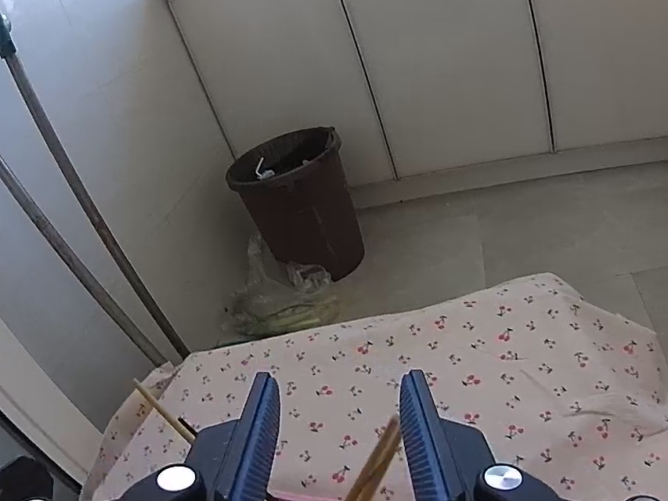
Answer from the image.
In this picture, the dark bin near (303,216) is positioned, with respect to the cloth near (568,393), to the left.
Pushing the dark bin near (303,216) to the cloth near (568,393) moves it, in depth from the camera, closer
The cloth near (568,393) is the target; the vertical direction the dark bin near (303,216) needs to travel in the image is down.
